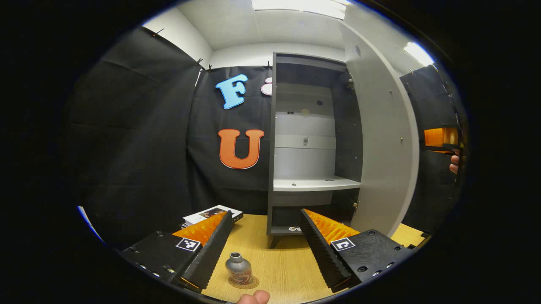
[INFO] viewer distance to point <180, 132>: 0.725 metres
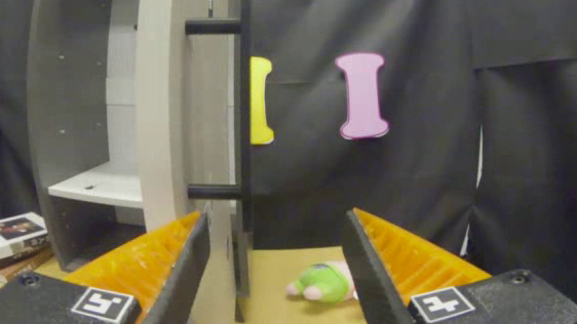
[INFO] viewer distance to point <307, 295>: 0.712 metres
